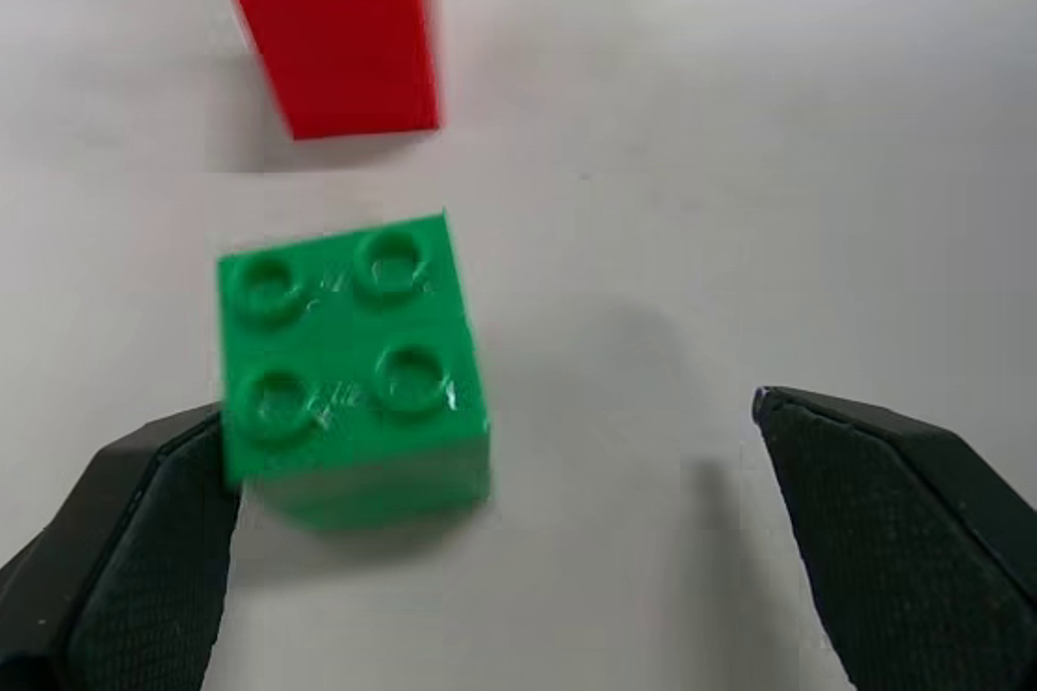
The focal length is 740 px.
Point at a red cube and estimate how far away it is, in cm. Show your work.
Pixel: (335, 30)
Endpoints: (250, 39), (431, 26)
Apparent span = √((431 - 250)² + (39 - 26)²) = 181 px
True span ≈ 3.0 cm
Distance from the camera = focal length · true span / apparent span = 740 · 3.0 / 181 = 12.3 cm
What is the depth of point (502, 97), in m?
0.140
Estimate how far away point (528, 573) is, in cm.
10.8
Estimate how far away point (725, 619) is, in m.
0.105
